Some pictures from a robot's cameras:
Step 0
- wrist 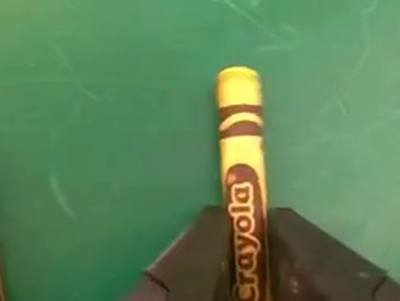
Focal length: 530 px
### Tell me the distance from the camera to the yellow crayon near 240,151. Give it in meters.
0.106

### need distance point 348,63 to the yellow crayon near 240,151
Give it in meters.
0.033

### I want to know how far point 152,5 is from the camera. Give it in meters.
0.116

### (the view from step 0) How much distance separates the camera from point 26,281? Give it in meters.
0.106

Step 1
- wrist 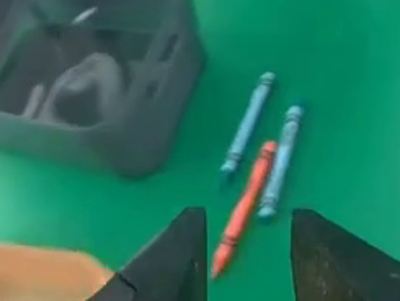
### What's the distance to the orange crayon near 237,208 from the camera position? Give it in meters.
0.329

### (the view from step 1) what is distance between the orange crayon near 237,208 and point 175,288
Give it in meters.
0.260

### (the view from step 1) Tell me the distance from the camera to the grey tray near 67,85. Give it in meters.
0.426

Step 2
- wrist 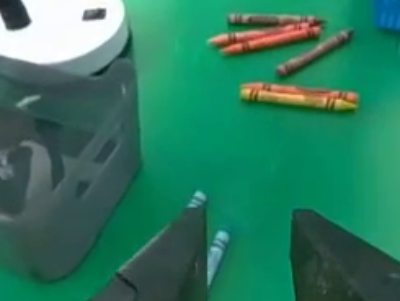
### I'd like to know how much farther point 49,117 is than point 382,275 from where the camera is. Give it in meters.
0.360

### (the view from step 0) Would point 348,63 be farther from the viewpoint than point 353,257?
Yep.

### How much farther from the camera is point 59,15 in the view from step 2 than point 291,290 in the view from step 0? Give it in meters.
0.391

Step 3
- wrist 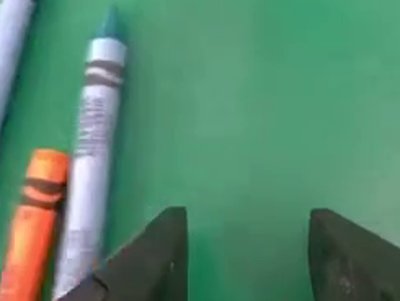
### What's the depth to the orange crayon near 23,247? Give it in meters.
0.115

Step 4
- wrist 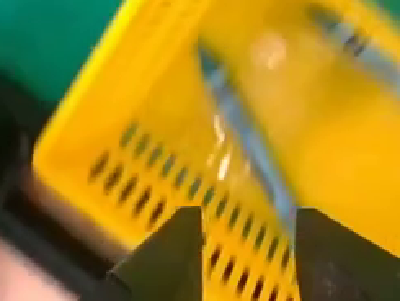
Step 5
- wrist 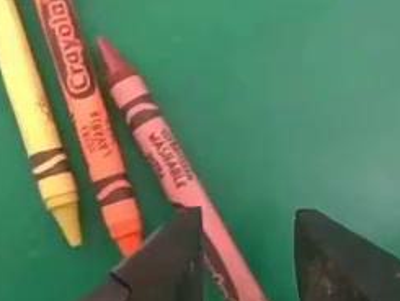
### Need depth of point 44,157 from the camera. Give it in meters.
0.124

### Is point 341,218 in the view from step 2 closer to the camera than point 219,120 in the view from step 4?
Nope.

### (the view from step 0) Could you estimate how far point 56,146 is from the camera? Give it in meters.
0.110

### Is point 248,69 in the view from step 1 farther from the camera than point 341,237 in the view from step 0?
Yep.

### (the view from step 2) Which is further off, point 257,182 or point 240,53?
point 240,53

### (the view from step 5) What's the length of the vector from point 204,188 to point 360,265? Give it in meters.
0.058

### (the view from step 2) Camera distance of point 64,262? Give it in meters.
0.330

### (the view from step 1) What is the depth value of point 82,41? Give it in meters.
0.446

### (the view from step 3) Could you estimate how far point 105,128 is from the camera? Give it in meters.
0.121

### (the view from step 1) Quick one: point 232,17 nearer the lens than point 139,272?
Nope.

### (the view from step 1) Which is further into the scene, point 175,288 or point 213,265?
point 213,265

